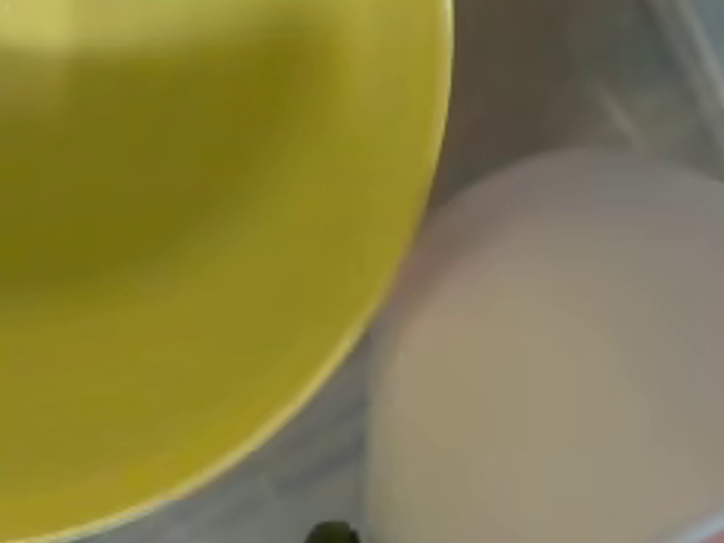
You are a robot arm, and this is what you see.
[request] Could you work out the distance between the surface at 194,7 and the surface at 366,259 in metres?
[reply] That's roughly 0.051 m.
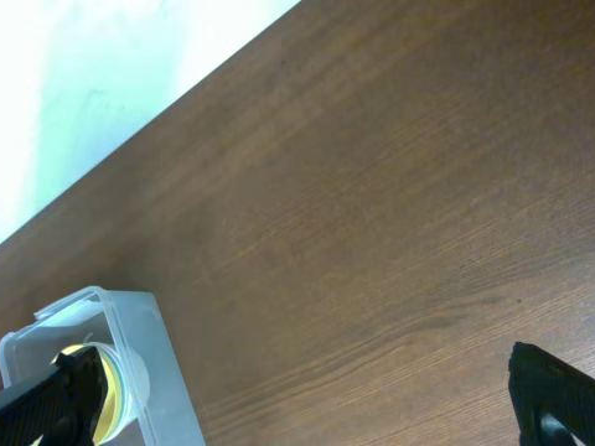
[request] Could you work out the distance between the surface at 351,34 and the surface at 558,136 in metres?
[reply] That's roughly 0.253 m.
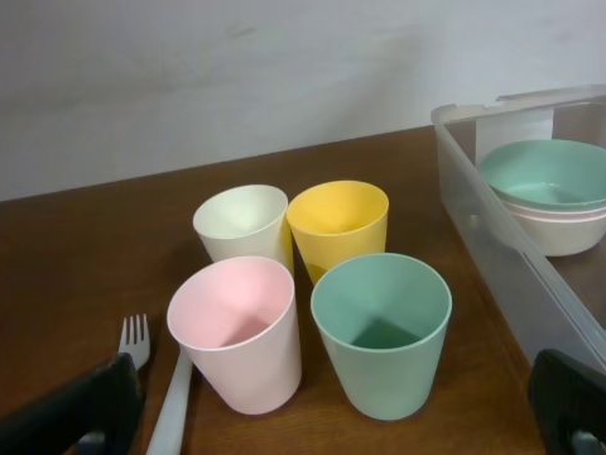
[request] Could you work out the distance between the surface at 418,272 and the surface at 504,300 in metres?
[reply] That's roughly 0.098 m.
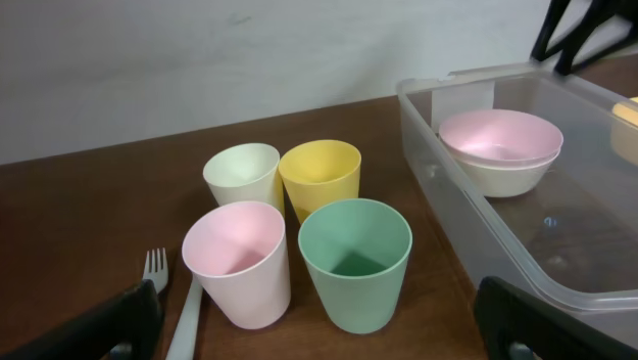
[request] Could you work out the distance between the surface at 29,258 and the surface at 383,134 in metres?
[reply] That's roughly 0.476 m.
